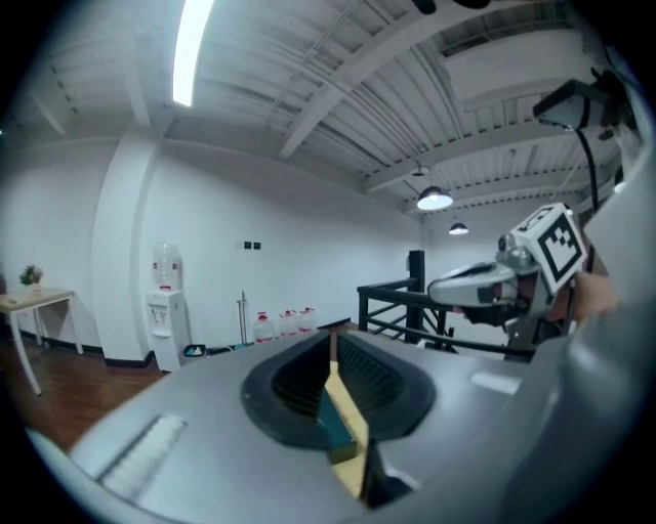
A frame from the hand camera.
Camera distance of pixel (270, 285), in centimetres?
About 186.1 cm from the camera.
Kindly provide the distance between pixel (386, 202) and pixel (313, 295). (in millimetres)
2864 mm
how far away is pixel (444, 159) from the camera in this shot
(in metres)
1.667 m from the camera.
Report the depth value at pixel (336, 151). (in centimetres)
212.6 cm, roughly.
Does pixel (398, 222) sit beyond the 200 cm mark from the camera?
yep
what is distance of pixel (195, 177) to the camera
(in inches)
Approximately 50.2 in.
